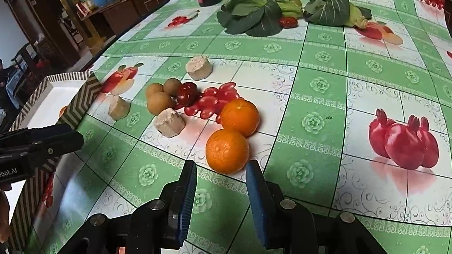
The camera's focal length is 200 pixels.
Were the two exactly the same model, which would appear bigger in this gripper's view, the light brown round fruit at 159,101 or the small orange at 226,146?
the small orange
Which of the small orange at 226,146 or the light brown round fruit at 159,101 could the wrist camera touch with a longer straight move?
the light brown round fruit
